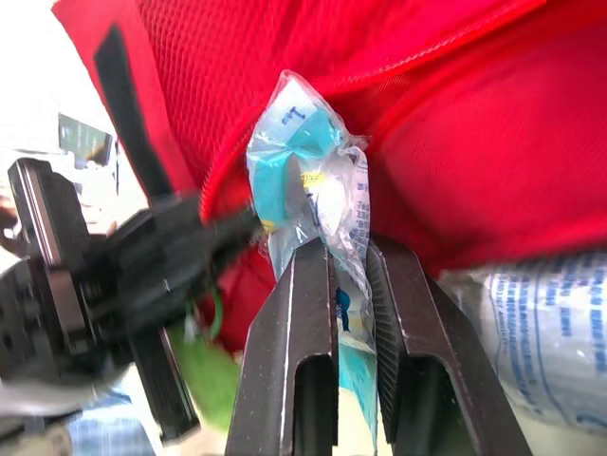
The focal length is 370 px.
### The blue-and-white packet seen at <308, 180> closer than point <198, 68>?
yes

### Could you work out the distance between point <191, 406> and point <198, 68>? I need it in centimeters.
11.4

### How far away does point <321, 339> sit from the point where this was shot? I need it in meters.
0.060

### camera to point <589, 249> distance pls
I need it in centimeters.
6.7

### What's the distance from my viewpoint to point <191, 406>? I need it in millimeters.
132

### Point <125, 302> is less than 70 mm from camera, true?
no

